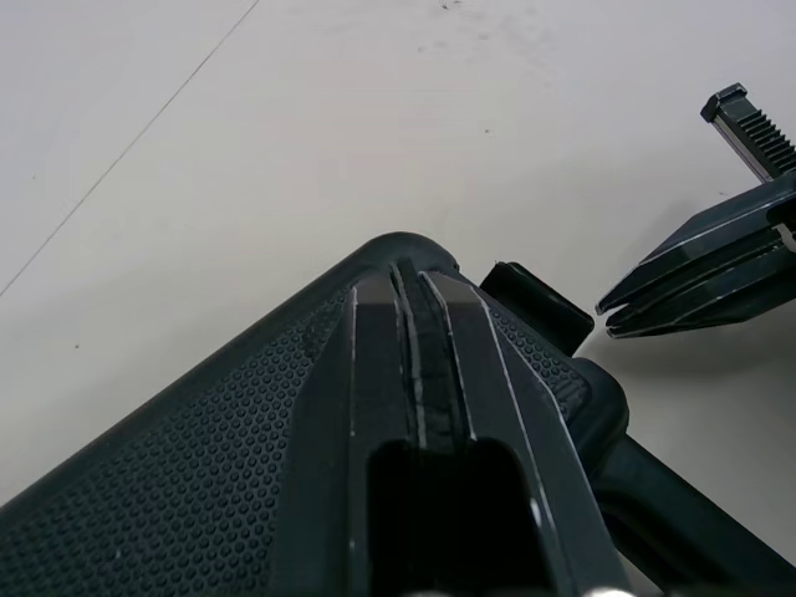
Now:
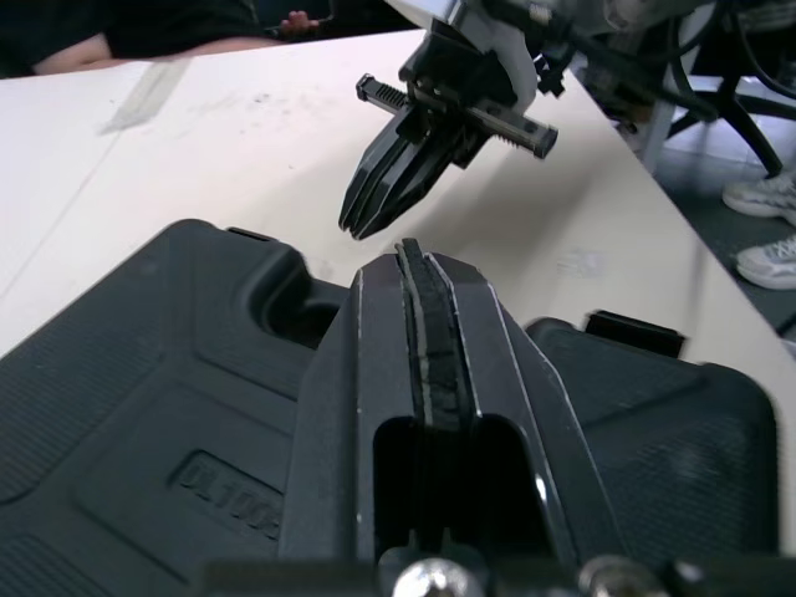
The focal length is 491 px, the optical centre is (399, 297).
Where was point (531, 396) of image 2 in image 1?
on the gripper
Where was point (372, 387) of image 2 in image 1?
on the gripper
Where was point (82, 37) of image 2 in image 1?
out of view
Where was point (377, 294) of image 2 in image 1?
on the gripper
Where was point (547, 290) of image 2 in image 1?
out of view
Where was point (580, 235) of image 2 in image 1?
out of view
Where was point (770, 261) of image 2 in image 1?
out of view
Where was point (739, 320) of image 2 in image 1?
out of view
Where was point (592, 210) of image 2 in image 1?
out of view
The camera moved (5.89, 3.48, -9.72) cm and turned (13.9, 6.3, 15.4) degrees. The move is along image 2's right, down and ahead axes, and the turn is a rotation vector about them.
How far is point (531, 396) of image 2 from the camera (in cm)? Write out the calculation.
Same point in image 1: it moves with the camera, so can't triangulate
Depth ≈ 6.1 cm
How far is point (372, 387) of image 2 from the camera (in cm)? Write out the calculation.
Same point in image 1: it moves with the camera, so can't triangulate
Depth ≈ 6.0 cm
